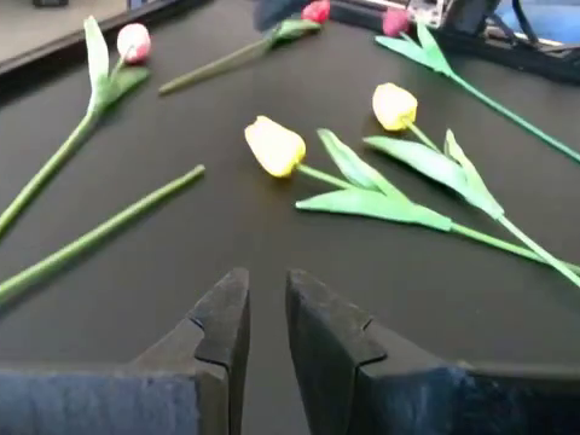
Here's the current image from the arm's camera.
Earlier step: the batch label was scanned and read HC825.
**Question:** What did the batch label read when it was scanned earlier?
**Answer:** HC825

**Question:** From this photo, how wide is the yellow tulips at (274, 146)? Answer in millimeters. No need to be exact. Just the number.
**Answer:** 30

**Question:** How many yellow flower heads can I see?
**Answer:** Two

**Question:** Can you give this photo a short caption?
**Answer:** Artificial tulips on a dark table

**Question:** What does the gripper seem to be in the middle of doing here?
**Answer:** Picking up or sorting flowers

